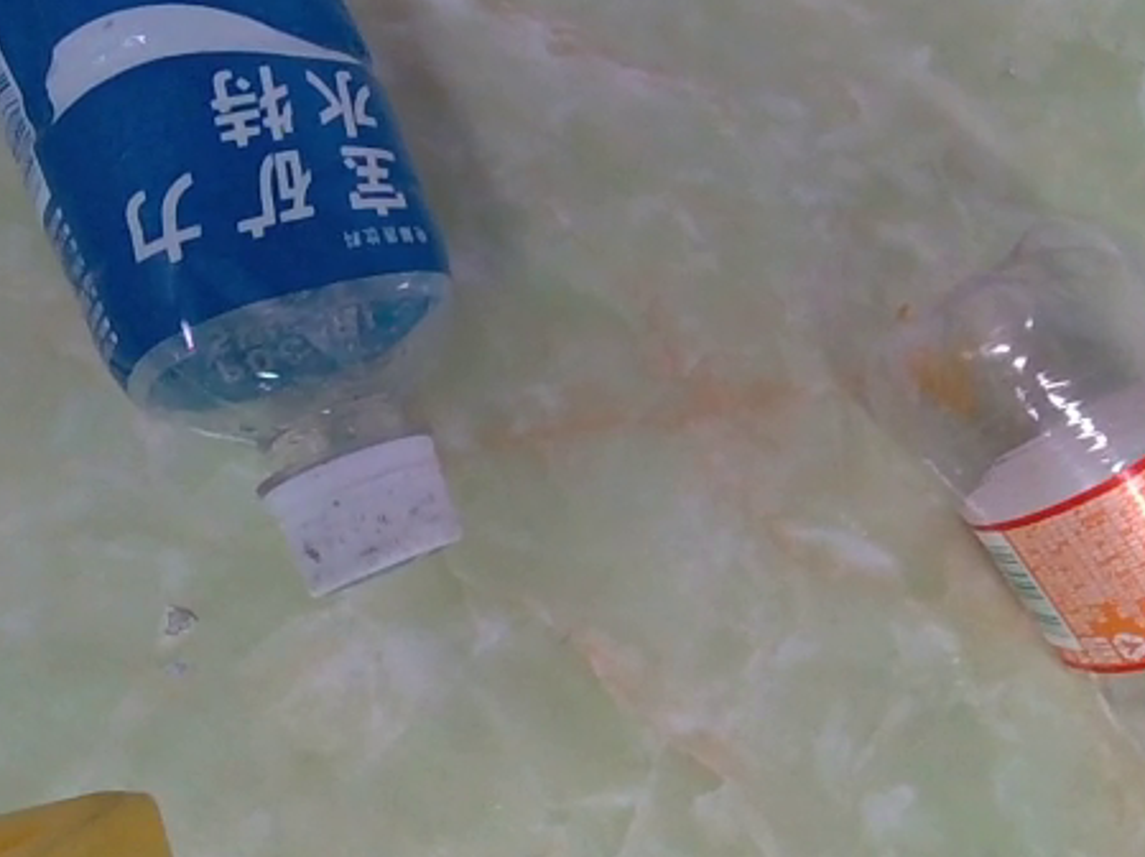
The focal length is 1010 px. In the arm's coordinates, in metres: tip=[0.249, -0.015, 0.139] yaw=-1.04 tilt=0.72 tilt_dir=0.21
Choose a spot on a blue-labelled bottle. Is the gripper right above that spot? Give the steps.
Blue-labelled bottle: pixel (223, 146)
Going straight down, the gripper lands at: (507, 705)
Error right in the image ≈ -0.055 m
Error up in the image ≈ 0.089 m
Image right, in the arm's axes = (cos(yaw), sin(yaw)) = (cos(-1.04), sin(-1.04)) = (0.506, -0.862)
Image up, in the arm's axes = (-sin(yaw), cos(yaw)) = (0.862, 0.506)
Move = error right × image right + error up × image up = -0.055 × (0.506, -0.862) + 0.089 × (0.862, 0.506) = (0.049, 0.092) m
New position = tip + move = (0.249, -0.015) + (0.049, 0.092) = (0.298, 0.077) m
Distance to move = √(0.049² + 0.092²) = 0.104 m
Lined up (within 0.02 m)? 0.104 ≥ 0.02, so no
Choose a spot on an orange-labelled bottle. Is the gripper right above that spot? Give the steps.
Orange-labelled bottle: pixel (1125, 536)
Going straight down, the gripper lands at: (507, 705)
Error right in the image ≈ 0.111 m
Error up in the image ≈ 0.036 m
Image right, in the arm's axes = (cos(yaw), sin(yaw)) = (cos(-1.04), sin(-1.04)) = (0.506, -0.862)
Image up, in the arm's axes = (-sin(yaw), cos(yaw)) = (0.862, 0.506)
Move = error right × image right + error up × image up = 0.111 × (0.506, -0.862) + 0.036 × (0.862, 0.506) = (0.087, -0.077) m
New position = tip + move = (0.249, -0.015) + (0.087, -0.077) = (0.336, -0.092) m
Distance to move = √(0.087² + (-0.077)²) = 0.116 m
Lined up (within 0.02 m)? 0.116 ≥ 0.02, so no
